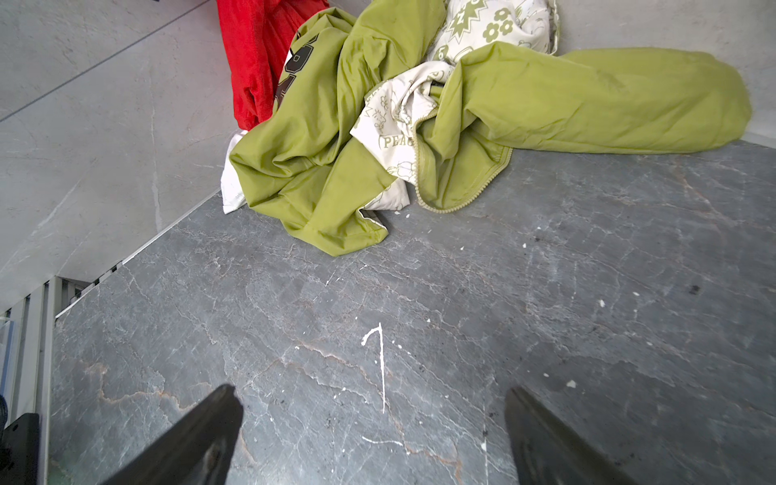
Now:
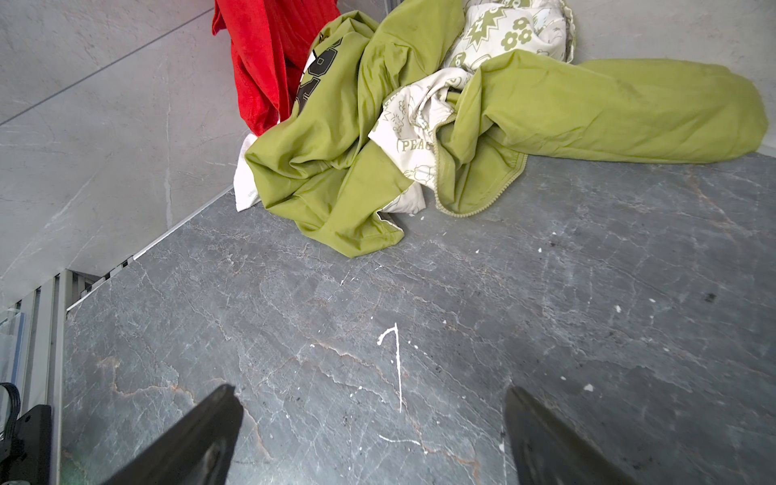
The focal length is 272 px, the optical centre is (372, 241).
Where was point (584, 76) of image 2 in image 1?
[564, 67]
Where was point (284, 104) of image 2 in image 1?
[269, 104]
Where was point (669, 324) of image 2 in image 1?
[653, 318]
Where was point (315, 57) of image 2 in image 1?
[292, 54]
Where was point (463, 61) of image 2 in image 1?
[446, 54]
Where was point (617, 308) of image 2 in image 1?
[601, 303]
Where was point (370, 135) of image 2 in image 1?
[352, 131]
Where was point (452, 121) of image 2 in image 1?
[434, 116]
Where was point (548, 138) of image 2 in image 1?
[532, 131]
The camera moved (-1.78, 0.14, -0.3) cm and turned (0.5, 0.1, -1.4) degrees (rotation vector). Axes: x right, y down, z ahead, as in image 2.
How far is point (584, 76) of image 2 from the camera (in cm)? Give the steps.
In image 1: (564, 67)
Lens distortion: small, but non-square pixels can throw off triangulation
Depth ≈ 25.8 cm
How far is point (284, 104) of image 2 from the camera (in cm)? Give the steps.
In image 1: (269, 104)
Lens distortion: small, but non-square pixels can throw off triangulation
Depth ≈ 36.7 cm
